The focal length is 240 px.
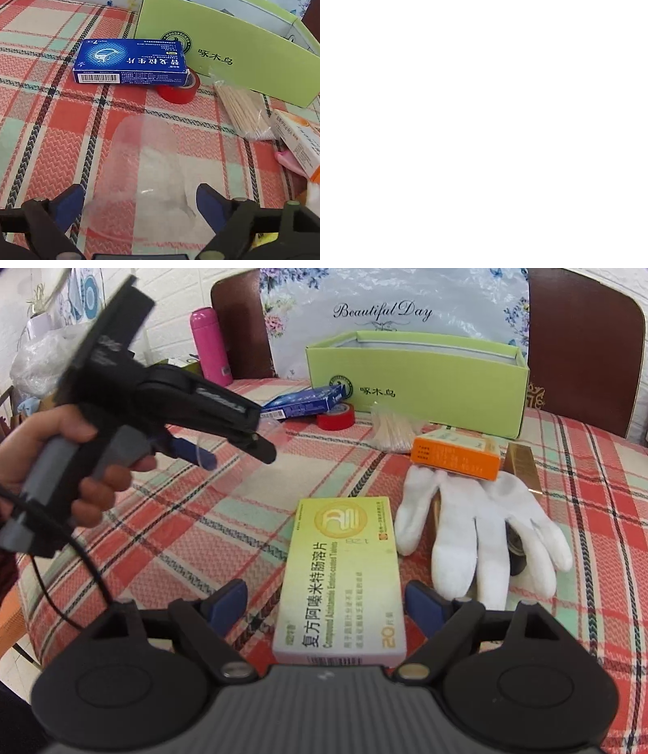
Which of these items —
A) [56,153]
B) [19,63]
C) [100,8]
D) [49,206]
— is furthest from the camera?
[100,8]

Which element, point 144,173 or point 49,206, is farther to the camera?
point 144,173

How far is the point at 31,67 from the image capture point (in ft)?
0.739

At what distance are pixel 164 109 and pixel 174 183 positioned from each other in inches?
3.15

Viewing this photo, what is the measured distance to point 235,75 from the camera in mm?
294

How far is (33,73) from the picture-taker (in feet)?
0.723

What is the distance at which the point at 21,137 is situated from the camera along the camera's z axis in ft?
0.583

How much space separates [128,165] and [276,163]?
163 millimetres

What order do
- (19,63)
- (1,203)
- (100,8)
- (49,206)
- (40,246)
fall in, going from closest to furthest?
(40,246) < (49,206) < (1,203) < (19,63) < (100,8)

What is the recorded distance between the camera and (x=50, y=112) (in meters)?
0.202

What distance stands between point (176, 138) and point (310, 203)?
0.147 m

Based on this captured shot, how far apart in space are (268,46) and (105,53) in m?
0.186

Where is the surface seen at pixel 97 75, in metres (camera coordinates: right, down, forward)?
(-0.060, -0.053, 0.223)

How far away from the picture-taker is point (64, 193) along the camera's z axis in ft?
0.393

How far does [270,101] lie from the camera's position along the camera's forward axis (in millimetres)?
313

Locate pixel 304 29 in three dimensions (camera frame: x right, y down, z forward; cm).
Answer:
(25.6, -17.3, 34.2)

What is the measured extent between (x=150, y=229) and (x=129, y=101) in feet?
0.408

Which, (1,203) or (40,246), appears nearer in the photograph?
(40,246)

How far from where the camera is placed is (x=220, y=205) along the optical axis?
0.113 metres

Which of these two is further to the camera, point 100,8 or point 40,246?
point 100,8

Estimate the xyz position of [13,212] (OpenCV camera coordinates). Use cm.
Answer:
(-5.9, 3.4, 8.2)

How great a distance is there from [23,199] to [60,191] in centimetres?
2.9

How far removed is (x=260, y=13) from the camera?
365mm
